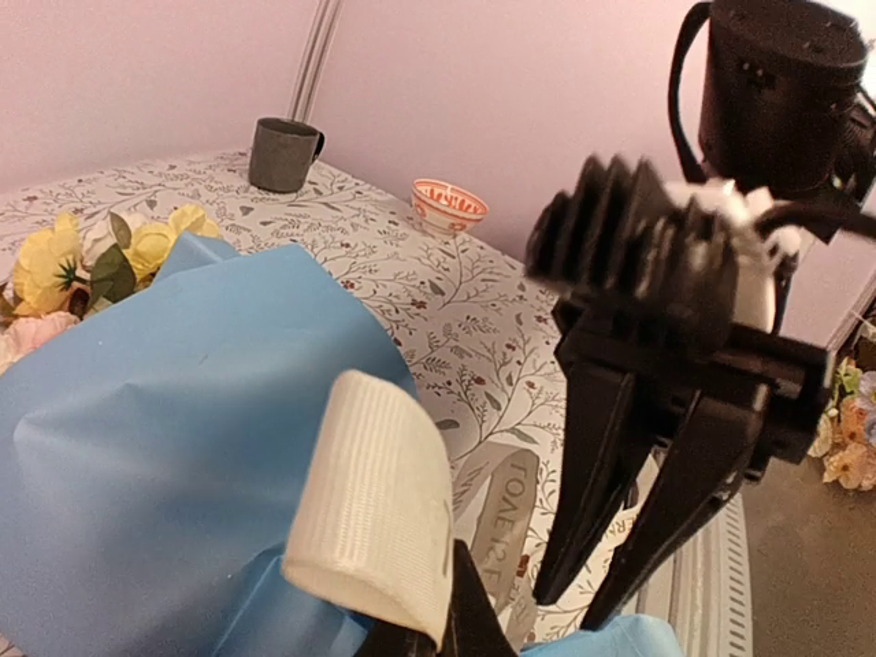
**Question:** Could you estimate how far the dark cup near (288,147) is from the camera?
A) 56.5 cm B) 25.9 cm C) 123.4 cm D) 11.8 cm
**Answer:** A

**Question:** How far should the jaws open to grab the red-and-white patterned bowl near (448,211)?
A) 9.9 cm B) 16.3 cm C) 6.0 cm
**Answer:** A

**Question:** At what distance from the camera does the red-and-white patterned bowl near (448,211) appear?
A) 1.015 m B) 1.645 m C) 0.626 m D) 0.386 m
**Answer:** C

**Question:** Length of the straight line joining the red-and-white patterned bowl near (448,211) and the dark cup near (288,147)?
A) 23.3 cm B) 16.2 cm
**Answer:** A

